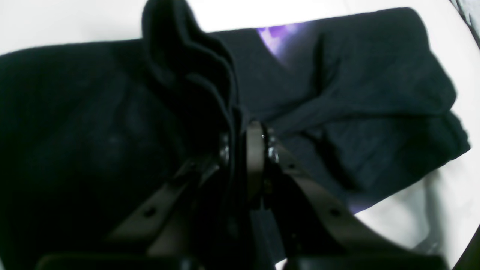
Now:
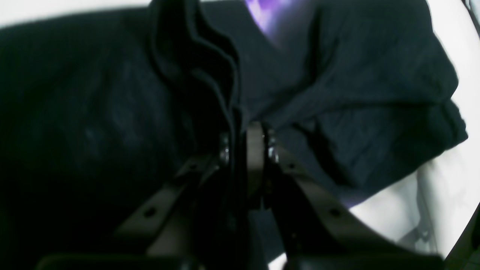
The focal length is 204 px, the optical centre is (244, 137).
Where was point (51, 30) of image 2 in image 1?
[87, 53]
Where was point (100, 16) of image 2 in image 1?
[127, 42]
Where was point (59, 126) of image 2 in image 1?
[91, 132]
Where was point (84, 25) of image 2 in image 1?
[114, 49]
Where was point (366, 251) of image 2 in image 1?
on the gripper
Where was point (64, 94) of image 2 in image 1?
[96, 105]
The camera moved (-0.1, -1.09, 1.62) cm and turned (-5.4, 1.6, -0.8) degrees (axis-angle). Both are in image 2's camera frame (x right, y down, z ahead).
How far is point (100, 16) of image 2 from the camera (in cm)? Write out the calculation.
Match in image 1: (127, 42)
Lens distortion: small
Without the rotation = (127, 42) rotated by (5.4, -1.6, 0.8) degrees = (115, 14)
Disparity in x = 115 - 100 = 15 px
Pixels from centre = 115 - 244 = -129 px
Depth = (focal length · move right - pixels from centre · move ahead) / disparity = (204 · (-0.1) - (-129) · 1.62) / 15 = (-20.4 - (-208.98)) / 15 = 188.58 / 15 = 12.6 cm
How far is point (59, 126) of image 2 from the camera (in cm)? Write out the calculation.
Match in image 1: (91, 132)
Lens distortion: small
Without the rotation = (91, 132) rotated by (5.4, -1.6, 0.8) degrees = (81, 110)
Disparity in x = 81 - 59 = 22 px
Pixels from centre = 81 - 244 = -163 px
Depth = (focal length · move right - pixels from centre · move ahead) / disparity = (204 · (-0.1) - (-163) · 1.62) / 22 = (-20.4 - (-264.06)) / 22 = 243.66 / 22 = 11.1 cm
